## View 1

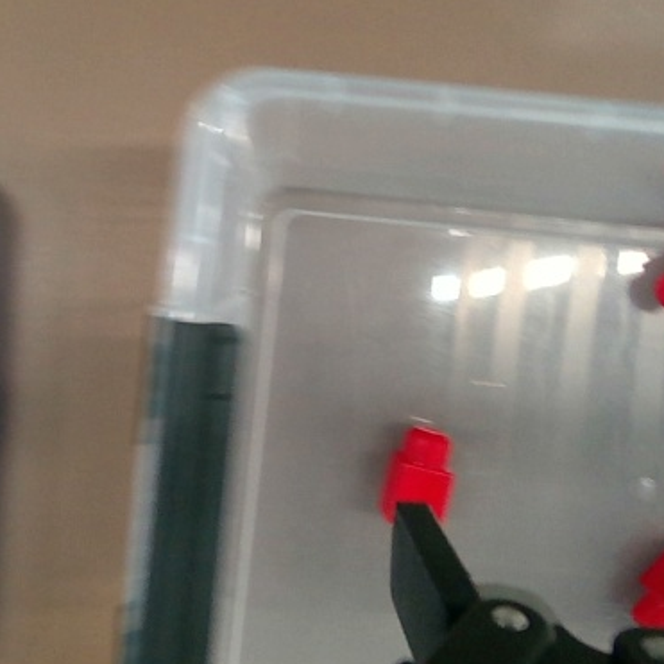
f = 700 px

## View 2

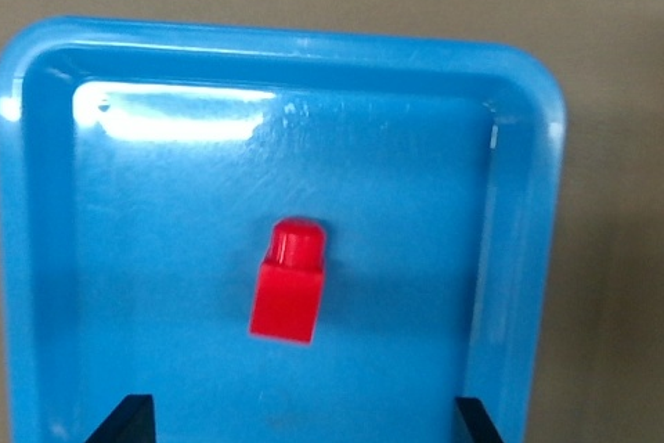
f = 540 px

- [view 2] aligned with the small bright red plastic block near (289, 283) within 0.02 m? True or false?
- false
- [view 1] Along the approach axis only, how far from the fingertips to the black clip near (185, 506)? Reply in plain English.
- The approach-axis offset between the TCP and the black clip near (185, 506) is 0.108 m.
